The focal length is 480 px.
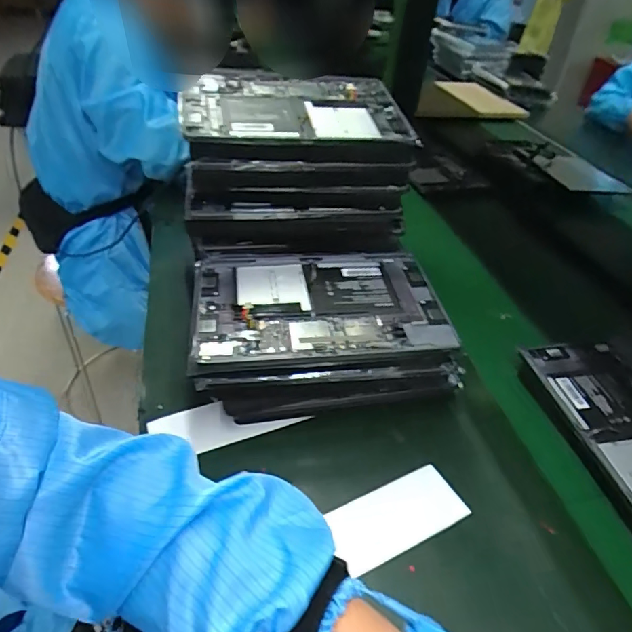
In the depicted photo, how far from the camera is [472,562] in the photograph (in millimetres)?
404

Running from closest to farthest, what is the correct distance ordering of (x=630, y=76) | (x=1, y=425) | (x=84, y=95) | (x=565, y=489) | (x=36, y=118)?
(x=1, y=425)
(x=565, y=489)
(x=84, y=95)
(x=36, y=118)
(x=630, y=76)

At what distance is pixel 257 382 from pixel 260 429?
78mm

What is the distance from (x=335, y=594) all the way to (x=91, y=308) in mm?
966

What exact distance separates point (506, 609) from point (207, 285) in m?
0.400

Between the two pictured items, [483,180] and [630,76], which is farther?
[630,76]

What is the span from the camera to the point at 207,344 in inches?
17.71

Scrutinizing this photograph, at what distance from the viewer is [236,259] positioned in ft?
1.827

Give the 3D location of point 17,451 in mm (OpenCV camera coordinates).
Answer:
(-156, 71, 251)

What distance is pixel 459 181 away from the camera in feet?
3.286

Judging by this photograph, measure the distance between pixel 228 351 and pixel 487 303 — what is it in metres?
0.406

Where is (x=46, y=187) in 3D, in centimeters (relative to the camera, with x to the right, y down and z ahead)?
(-52.9, -25.2, 94.1)

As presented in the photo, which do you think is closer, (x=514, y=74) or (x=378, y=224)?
(x=378, y=224)

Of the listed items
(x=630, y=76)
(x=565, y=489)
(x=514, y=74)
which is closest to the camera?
(x=565, y=489)

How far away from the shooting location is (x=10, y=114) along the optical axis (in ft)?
4.972

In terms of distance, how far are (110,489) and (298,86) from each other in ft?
1.676

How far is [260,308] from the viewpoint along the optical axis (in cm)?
48.9

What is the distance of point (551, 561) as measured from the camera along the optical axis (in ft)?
1.316

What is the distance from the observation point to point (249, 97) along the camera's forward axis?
54.7cm

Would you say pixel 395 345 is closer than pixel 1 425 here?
No

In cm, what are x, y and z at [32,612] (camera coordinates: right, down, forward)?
(-26.4, 27.6, 44.7)

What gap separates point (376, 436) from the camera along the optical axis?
51.1cm

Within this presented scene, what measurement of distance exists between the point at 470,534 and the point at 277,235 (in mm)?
374
